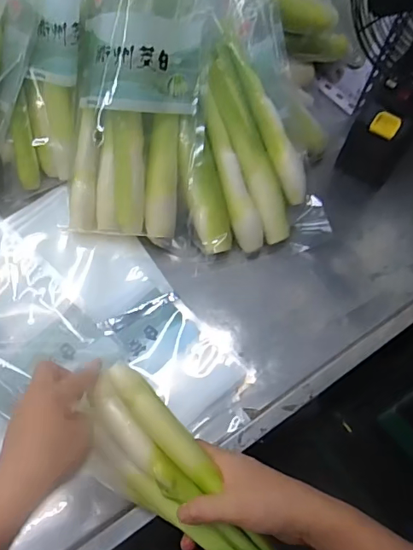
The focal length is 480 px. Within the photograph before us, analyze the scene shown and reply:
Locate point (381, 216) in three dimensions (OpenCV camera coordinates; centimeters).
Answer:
(23.8, -7.9, 72.3)

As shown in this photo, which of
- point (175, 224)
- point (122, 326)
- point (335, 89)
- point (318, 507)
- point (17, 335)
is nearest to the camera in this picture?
point (318, 507)

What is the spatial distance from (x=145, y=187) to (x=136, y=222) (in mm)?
44

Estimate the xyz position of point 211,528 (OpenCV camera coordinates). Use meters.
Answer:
(0.003, 0.218, 0.399)

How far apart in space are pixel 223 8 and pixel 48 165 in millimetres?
297

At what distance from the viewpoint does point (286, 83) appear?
64.2 cm

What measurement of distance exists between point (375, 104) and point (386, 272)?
0.690 feet

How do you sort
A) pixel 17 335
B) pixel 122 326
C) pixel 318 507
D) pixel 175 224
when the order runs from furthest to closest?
1. pixel 175 224
2. pixel 122 326
3. pixel 17 335
4. pixel 318 507

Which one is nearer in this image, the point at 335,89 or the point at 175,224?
the point at 175,224

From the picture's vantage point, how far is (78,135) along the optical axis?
1.969 ft

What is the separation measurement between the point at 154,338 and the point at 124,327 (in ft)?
0.130

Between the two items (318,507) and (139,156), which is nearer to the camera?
(318,507)

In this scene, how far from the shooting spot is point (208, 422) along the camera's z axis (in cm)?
53.3

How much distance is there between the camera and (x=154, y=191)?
61.1 cm

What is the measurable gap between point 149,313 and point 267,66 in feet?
1.106

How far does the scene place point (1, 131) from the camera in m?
0.613

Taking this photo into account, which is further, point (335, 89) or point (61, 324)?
point (335, 89)

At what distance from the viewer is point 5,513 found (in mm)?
313

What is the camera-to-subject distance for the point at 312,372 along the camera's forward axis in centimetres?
57.3

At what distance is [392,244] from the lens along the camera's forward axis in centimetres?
69.9

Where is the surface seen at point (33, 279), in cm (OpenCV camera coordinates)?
(-21.4, 0.6, 57.1)

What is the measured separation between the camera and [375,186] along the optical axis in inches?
28.94

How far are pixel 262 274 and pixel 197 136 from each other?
0.637 ft
